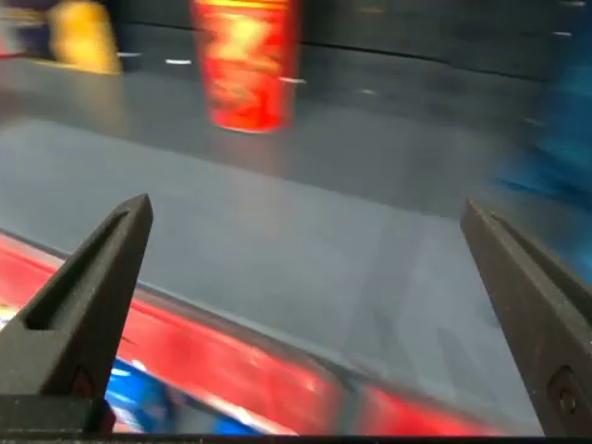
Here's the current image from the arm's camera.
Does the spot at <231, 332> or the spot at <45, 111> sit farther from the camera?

spot at <45, 111>

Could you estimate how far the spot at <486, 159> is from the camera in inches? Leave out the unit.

15.6

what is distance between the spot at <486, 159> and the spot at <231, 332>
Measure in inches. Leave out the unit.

11.8

